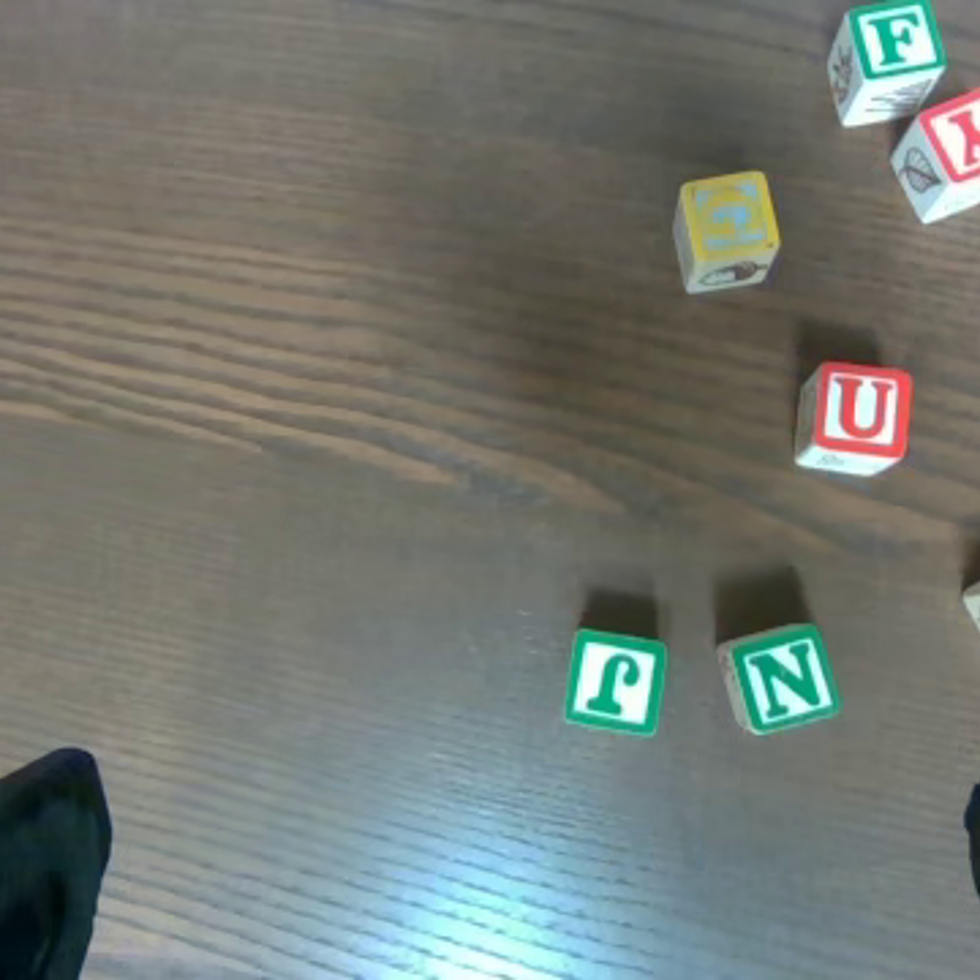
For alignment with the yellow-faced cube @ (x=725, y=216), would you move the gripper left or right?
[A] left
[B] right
B
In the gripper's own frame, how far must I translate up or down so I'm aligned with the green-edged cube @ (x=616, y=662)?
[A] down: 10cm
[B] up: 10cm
A
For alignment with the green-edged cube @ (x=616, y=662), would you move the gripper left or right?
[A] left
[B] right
B
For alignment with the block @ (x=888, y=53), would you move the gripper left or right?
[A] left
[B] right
B
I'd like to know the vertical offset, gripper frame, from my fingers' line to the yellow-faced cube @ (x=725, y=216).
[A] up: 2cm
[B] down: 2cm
A
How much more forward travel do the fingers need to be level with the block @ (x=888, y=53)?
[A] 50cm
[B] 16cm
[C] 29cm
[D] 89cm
C
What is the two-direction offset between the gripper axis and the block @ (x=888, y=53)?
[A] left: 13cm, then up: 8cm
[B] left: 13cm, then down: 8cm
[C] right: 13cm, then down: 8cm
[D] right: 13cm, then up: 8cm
D
